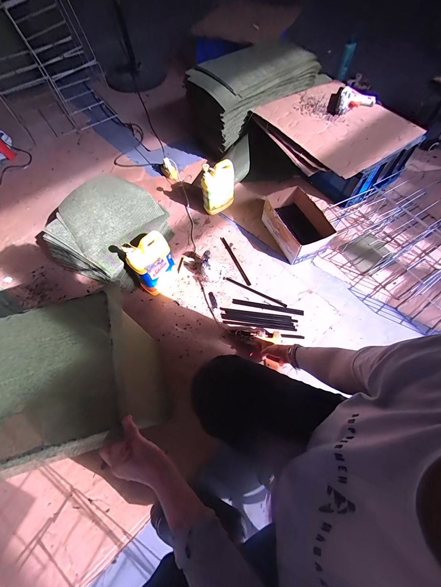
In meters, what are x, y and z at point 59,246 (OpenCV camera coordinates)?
(-0.576, -0.170, 0.853)

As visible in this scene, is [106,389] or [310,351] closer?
[106,389]

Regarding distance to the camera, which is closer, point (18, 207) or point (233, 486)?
point (233, 486)

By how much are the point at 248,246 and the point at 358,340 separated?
0.57m

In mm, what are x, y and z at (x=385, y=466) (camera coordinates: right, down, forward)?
(162, 170, 233)

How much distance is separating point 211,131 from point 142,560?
1.69 metres

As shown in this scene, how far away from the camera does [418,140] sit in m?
1.05

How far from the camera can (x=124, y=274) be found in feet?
2.89

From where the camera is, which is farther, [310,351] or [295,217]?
[295,217]

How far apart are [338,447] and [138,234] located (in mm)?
828

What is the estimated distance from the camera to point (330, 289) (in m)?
0.97

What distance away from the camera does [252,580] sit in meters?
0.30

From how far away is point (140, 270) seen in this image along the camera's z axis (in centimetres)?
80.7

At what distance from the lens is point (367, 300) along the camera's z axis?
94.4 cm

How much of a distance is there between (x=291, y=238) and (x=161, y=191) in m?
0.71

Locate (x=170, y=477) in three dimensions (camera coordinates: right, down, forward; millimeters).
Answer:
(-77, 282, 364)

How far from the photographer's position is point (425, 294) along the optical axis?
2.873 feet

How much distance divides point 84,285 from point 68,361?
63.5cm

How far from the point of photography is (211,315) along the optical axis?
927mm

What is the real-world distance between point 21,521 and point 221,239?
1133mm

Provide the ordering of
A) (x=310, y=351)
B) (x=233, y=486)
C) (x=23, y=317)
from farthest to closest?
(x=233, y=486) > (x=310, y=351) > (x=23, y=317)

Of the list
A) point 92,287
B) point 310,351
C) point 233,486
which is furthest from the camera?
point 92,287

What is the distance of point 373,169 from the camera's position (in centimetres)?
98.9
